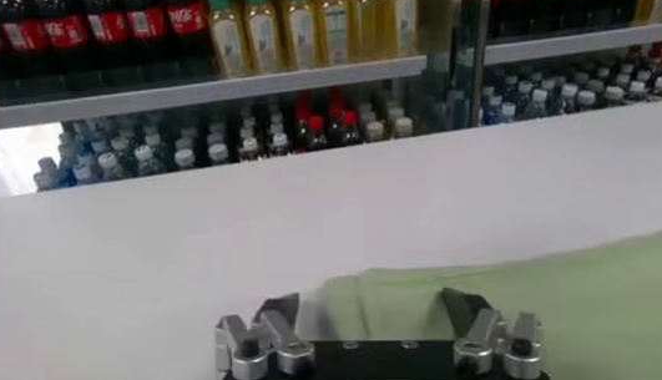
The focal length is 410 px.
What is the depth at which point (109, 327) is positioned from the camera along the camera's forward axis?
0.23 meters

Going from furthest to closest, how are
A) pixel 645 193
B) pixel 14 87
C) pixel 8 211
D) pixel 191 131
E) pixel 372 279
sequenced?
pixel 191 131 > pixel 14 87 > pixel 8 211 > pixel 645 193 > pixel 372 279

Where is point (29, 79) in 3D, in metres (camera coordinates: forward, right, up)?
(0.808, -0.574, 0.210)

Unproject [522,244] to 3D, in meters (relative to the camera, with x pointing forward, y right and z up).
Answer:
(0.261, 0.125, -0.036)

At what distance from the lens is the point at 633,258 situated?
0.24 m

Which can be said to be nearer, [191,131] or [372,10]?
[372,10]

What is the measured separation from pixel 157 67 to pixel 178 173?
1.841 feet

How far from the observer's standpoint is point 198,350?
0.21 metres

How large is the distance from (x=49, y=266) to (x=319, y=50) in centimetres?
70.4

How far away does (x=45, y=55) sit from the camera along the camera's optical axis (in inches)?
30.86

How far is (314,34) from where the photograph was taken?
84.8cm

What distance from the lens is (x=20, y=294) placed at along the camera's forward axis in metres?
0.26

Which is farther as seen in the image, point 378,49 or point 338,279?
point 378,49

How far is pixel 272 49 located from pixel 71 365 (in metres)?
0.73

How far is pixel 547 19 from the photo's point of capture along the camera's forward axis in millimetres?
922

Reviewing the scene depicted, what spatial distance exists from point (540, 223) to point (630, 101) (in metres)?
1.01

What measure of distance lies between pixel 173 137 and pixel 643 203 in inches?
37.72

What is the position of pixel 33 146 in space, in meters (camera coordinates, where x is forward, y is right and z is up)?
(1.445, -1.020, 0.148)

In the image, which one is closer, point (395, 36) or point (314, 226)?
point (314, 226)

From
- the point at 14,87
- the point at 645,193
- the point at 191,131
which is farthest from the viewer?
the point at 191,131

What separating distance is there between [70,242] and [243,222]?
0.410 feet

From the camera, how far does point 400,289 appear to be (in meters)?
0.24

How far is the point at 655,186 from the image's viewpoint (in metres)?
0.30
